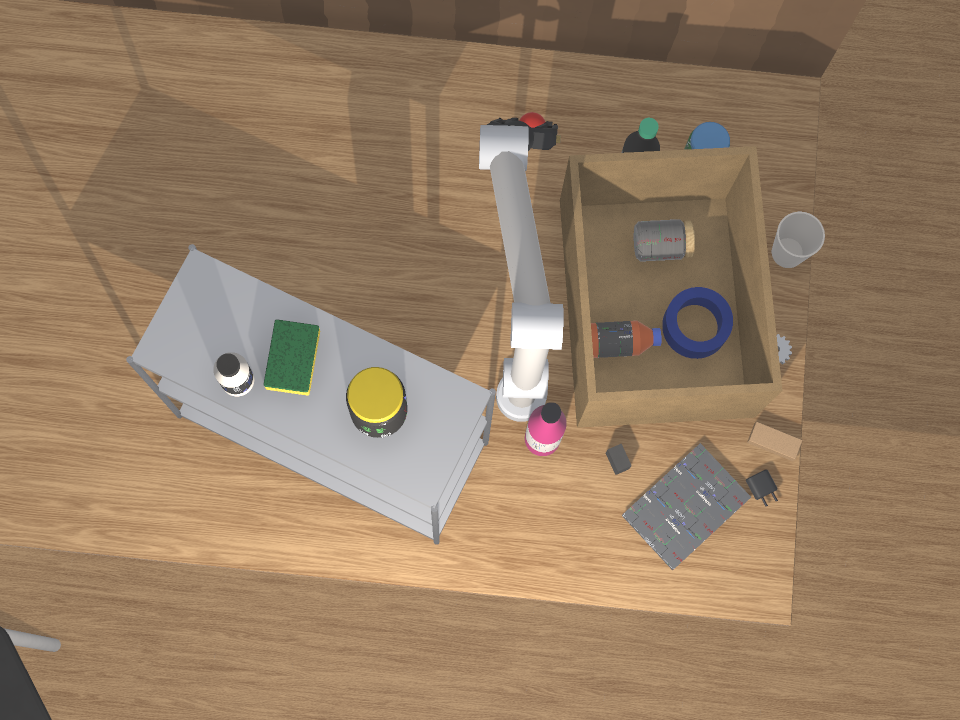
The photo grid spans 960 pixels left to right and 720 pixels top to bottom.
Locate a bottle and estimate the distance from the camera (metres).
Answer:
[233,374], 2.075 metres

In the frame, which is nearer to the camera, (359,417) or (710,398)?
(359,417)

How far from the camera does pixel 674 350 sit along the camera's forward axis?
8.575 feet

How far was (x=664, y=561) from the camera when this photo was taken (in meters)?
2.537

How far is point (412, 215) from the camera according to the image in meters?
2.663

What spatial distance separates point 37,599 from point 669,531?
1515 mm

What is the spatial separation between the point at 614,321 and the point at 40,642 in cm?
139.5

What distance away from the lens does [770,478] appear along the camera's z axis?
255.3 centimetres

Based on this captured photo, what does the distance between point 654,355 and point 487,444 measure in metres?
0.322

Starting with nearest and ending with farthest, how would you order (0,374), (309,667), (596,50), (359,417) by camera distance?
(359,417)
(0,374)
(596,50)
(309,667)

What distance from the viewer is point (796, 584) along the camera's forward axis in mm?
3373

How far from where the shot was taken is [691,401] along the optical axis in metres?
2.421

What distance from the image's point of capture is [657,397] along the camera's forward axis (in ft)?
7.791

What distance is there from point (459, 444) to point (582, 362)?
0.354 meters

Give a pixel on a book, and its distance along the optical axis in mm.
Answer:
(686, 506), 2543 mm

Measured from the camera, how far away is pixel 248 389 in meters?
2.155

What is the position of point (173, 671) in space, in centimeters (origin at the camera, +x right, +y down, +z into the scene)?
(-65.5, 66.6, 330.5)

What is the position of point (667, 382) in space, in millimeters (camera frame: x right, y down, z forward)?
(316, 38, 2603)

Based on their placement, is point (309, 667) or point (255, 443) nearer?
point (255, 443)
